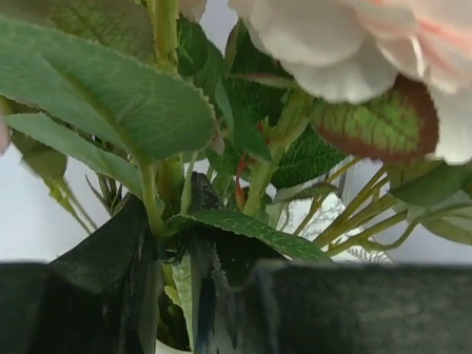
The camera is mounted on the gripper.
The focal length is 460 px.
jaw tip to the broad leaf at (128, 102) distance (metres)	0.08
